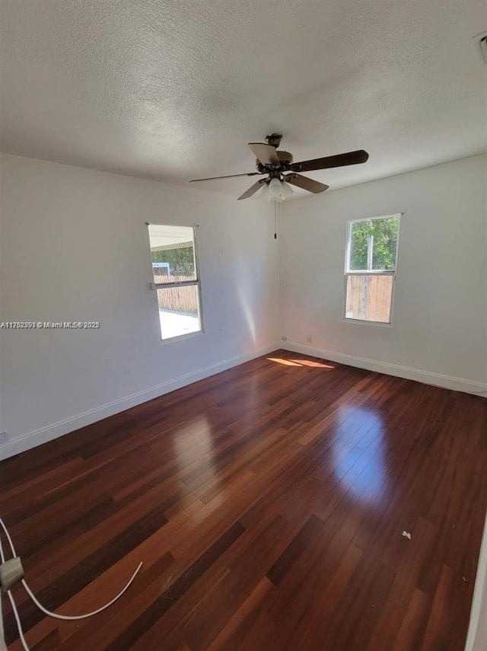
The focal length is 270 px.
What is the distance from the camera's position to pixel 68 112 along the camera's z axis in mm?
1714

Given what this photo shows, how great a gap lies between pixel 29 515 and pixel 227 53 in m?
2.99

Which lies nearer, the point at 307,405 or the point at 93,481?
the point at 93,481

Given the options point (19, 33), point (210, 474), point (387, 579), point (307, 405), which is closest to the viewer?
point (19, 33)

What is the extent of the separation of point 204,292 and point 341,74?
8.76 ft

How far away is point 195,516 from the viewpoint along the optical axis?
177 centimetres

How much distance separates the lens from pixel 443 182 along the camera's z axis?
9.97 feet

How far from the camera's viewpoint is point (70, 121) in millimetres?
1820

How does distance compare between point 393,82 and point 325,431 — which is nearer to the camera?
point 393,82

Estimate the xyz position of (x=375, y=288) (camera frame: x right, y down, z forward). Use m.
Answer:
(1.83, -0.52, 3.77)

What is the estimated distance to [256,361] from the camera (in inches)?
178

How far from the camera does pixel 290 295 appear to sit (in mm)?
4777

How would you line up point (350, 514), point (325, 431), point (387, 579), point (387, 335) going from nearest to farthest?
1. point (387, 579)
2. point (350, 514)
3. point (325, 431)
4. point (387, 335)

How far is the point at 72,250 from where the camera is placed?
263 cm

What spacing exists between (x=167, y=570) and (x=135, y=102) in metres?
2.69

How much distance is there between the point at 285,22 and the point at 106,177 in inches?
89.5

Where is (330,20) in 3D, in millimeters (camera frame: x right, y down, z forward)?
(370, -1297, 1156)

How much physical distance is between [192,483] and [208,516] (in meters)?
0.31

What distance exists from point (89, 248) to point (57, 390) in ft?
4.71

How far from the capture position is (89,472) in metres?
2.22

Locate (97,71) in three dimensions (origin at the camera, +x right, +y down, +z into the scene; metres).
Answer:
(-0.74, -1.29, 1.38)

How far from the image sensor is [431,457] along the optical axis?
7.30 feet

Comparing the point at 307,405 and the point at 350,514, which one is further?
the point at 307,405
